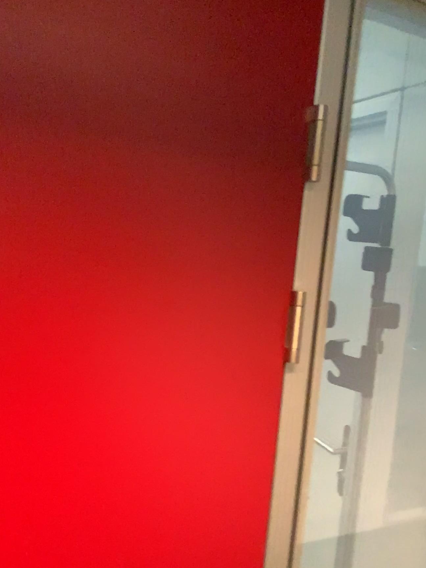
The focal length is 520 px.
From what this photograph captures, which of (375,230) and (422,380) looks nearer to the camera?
(422,380)

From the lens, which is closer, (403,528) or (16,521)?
(16,521)

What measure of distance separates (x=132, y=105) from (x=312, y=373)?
20.8 inches

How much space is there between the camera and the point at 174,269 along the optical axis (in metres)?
0.78

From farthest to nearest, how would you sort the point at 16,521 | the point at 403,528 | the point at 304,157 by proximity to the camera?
1. the point at 403,528
2. the point at 304,157
3. the point at 16,521

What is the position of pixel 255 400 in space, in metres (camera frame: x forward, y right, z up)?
(0.87, 0.07, -0.19)

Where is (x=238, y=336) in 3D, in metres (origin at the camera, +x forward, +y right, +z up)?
(0.84, 0.04, -0.08)

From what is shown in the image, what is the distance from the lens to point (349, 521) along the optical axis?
1.34 meters

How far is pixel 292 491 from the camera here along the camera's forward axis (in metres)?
0.94

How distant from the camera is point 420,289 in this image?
3.62 ft

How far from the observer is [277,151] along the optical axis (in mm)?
825

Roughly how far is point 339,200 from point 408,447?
2.56 ft

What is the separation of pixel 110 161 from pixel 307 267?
1.20 feet

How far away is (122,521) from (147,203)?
48cm

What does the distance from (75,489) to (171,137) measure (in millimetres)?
526

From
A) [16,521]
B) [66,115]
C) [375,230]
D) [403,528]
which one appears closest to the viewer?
[66,115]

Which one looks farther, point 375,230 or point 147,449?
point 375,230

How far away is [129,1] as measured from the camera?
27.6 inches

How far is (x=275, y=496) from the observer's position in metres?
0.92

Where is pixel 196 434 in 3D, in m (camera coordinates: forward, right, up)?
(0.84, -0.03, -0.24)

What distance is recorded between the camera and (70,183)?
0.70 metres

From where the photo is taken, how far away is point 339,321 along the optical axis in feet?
5.78

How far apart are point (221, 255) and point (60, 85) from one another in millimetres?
330
